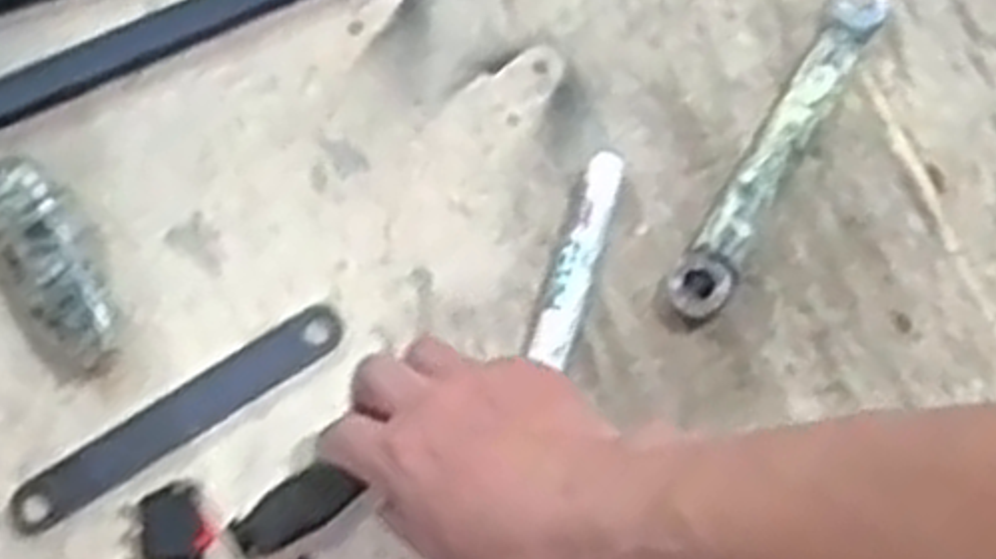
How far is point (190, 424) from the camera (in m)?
0.626
